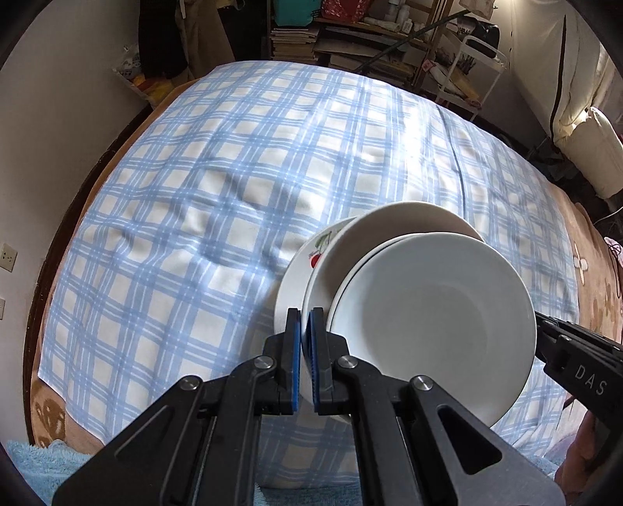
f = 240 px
(1) Compute the depth of point (217, 85) in camera coordinates. No need to be exact.
Solution: 14 in
(2) Compute the depth of point (329, 172) in camera coordinates. No need to be exact.
Solution: 11 in
(3) Compute the depth of point (404, 343) in camera coordinates. No need to be exact.
Solution: 5 in
(4) Compute the depth of point (413, 73) in camera coordinates. No need to be exact.
Solution: 30 in
